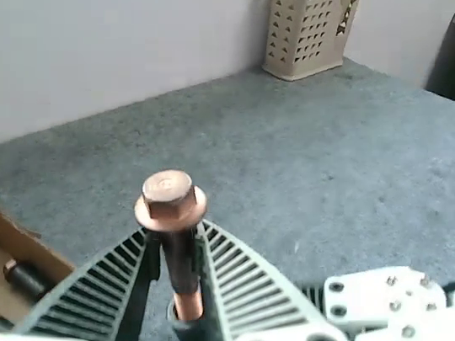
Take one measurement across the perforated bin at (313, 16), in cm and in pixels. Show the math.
Real size ≈ 13.8 cm
Edges: (269, 18), (351, 28)
Apparent size = √((351 − 269)² + (28 − 18)²) = 83 px
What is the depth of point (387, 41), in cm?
79.9
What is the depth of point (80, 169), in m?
0.410
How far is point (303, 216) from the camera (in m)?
0.365
